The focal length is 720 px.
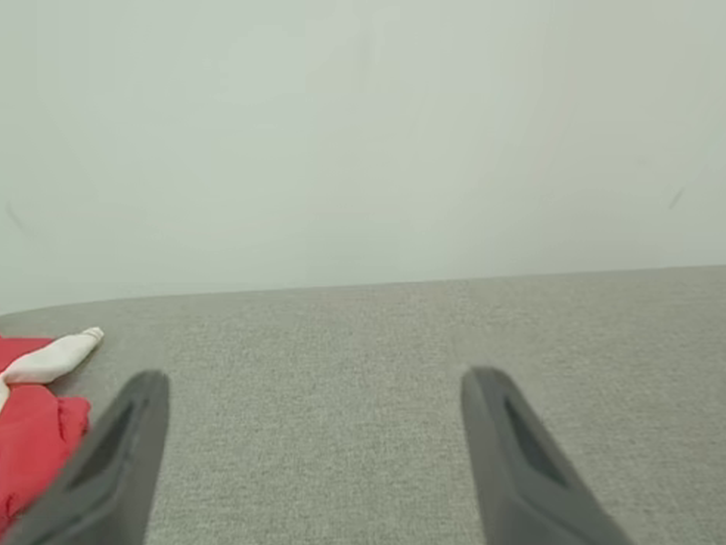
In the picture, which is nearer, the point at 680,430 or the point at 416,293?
the point at 680,430

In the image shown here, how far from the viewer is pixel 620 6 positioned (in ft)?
1.996

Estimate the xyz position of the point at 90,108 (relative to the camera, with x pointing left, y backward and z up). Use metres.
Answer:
(0.230, -0.618, 0.138)

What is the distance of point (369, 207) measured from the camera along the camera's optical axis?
0.654 metres

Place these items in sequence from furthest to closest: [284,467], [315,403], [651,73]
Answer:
[651,73]
[315,403]
[284,467]

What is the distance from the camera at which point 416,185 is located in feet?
2.126

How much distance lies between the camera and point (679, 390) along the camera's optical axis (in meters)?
0.340

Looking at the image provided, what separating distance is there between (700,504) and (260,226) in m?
0.460

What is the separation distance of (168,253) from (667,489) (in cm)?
49.3

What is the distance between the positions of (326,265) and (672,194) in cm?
30.6

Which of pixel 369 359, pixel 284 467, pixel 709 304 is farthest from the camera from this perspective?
pixel 709 304

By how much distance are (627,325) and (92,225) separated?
465 mm

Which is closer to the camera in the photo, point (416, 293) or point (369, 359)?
point (369, 359)

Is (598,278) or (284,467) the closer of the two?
(284,467)

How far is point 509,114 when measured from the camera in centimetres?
63.2

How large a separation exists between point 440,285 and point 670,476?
219 millimetres

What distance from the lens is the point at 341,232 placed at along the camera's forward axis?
66.0cm

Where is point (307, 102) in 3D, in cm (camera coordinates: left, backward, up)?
(4.6, -62.2, 13.9)

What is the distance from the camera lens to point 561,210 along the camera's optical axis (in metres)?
0.660

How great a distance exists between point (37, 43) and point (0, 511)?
0.463m

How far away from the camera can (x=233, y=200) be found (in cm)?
64.6

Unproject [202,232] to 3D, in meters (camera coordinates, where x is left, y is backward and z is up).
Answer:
(0.144, -0.656, 0.035)

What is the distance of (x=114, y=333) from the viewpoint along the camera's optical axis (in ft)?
1.480
